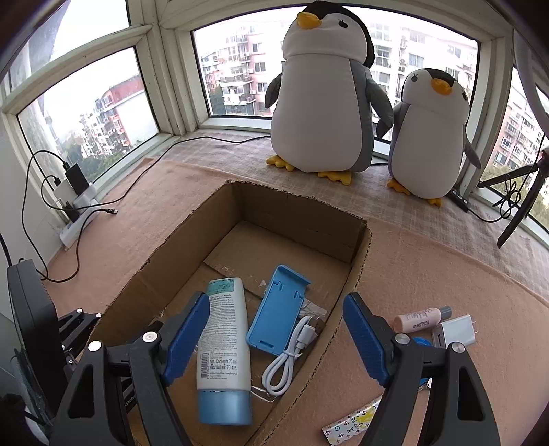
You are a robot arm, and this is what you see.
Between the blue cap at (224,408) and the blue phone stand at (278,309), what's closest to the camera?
blue cap
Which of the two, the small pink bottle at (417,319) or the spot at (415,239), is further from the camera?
spot at (415,239)
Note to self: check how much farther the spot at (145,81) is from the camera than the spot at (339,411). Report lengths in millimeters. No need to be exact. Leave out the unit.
244
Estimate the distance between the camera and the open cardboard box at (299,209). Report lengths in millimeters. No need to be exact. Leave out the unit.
216
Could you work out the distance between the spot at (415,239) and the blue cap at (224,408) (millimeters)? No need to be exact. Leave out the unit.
283
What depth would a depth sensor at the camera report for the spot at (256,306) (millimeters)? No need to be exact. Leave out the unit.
202
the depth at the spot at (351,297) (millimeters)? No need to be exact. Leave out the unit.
102
